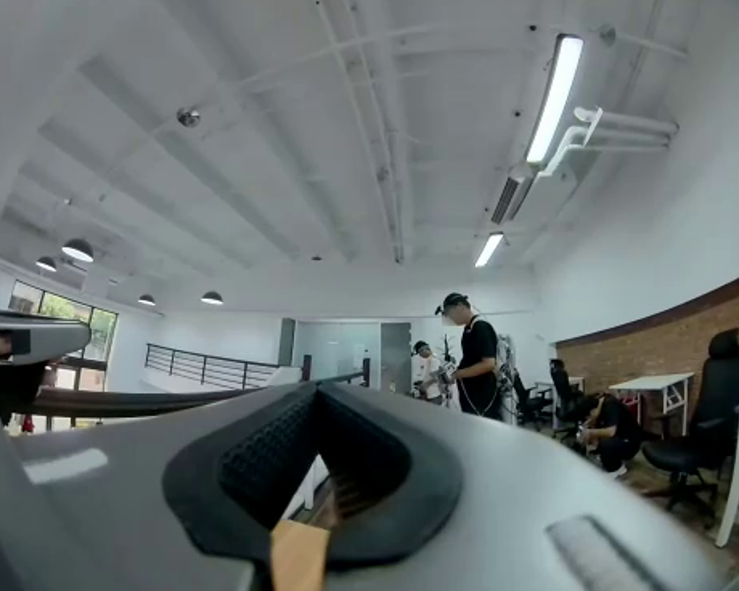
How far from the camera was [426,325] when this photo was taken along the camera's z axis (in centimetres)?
562.8

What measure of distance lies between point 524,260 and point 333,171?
417.7 centimetres

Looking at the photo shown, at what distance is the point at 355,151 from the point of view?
2522 millimetres

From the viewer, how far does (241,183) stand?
2.943 metres

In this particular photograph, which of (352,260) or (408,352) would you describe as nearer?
(352,260)

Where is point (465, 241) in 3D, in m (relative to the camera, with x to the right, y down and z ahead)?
(1.840, -0.984, 4.515)

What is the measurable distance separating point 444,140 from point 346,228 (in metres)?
2.377

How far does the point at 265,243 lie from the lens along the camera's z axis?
4.611m

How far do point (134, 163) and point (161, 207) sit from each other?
1052 millimetres

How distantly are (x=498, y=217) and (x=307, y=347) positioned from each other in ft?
18.084

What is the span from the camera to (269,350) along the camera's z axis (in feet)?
17.812

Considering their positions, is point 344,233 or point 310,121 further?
point 344,233

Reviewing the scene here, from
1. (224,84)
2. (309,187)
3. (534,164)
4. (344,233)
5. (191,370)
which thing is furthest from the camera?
(191,370)

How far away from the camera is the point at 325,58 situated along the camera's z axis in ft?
4.693

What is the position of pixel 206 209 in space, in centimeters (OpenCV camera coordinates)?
(-275.6, -144.5, 334.2)

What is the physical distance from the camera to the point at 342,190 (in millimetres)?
3221

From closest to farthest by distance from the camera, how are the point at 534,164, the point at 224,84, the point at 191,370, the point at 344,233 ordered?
the point at 224,84, the point at 534,164, the point at 344,233, the point at 191,370

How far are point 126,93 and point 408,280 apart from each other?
219.36 inches

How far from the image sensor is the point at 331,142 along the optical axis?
7.797ft

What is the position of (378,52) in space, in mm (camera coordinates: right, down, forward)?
(164, -1814, 1321)

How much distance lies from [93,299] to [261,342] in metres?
4.728

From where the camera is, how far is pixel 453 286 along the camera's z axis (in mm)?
5067
